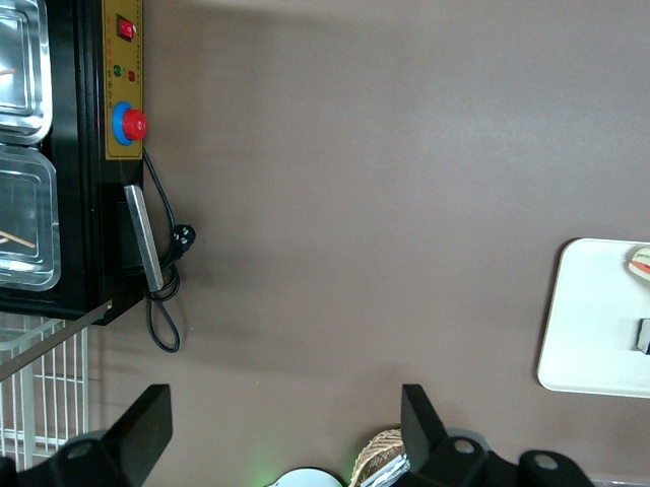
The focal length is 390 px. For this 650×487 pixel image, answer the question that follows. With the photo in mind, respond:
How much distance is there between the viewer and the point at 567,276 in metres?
0.596

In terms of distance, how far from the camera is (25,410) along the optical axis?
610 mm

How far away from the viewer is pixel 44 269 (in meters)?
0.495

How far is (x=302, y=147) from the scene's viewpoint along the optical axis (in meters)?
0.582

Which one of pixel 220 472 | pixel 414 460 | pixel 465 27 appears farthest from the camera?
pixel 220 472

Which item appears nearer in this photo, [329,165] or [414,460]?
[414,460]

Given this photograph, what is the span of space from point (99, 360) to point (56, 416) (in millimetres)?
138

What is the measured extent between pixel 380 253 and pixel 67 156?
432mm

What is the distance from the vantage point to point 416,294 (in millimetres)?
620

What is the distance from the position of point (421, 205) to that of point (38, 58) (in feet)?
1.681

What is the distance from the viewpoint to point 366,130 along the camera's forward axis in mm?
572

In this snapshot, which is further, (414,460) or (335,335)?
(335,335)

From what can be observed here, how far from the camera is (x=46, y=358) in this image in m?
0.676

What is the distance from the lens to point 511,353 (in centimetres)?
63.2

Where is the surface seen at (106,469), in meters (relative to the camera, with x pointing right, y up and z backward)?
(-0.049, -0.049, -0.087)

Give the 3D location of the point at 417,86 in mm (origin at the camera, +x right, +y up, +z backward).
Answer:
(128, 230, -556)

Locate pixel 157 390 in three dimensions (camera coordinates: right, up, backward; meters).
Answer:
(-0.056, -0.046, -0.128)

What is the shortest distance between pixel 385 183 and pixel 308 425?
1.417 ft

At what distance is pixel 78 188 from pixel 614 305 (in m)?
0.773

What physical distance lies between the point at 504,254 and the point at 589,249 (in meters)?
0.124

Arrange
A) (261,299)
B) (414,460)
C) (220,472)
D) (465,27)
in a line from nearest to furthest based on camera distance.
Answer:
(414,460) → (465,27) → (261,299) → (220,472)

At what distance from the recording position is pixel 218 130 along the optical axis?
1.915ft

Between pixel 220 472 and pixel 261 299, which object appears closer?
pixel 261 299
